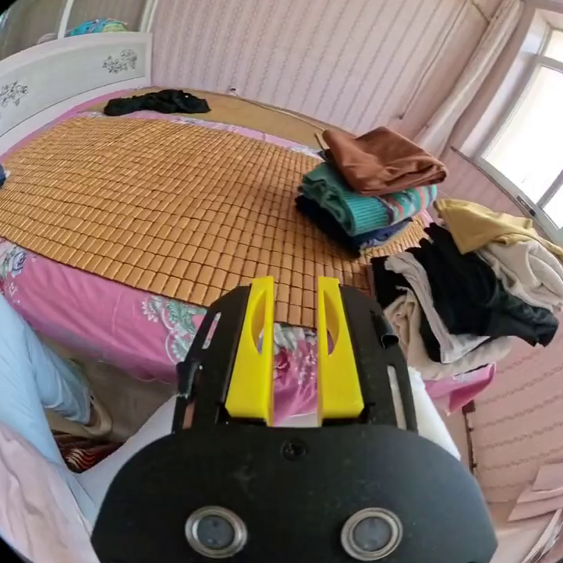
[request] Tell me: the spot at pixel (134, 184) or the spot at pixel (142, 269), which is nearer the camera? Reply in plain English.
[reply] The spot at pixel (142, 269) is closest.
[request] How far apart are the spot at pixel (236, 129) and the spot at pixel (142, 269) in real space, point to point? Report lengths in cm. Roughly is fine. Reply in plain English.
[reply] Looks like 87 cm.
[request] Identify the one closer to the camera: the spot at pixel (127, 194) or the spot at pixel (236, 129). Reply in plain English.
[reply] The spot at pixel (127, 194), by the look of it.
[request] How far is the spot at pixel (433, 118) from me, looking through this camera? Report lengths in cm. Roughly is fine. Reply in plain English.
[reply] It's about 117 cm away.
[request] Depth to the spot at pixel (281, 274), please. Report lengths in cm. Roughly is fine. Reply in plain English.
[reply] Looks like 43 cm.
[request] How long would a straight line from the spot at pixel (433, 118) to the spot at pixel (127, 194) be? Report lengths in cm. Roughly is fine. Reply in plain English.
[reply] approx 204 cm
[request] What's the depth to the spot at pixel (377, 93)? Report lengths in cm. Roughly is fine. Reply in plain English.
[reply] It's 125 cm away.
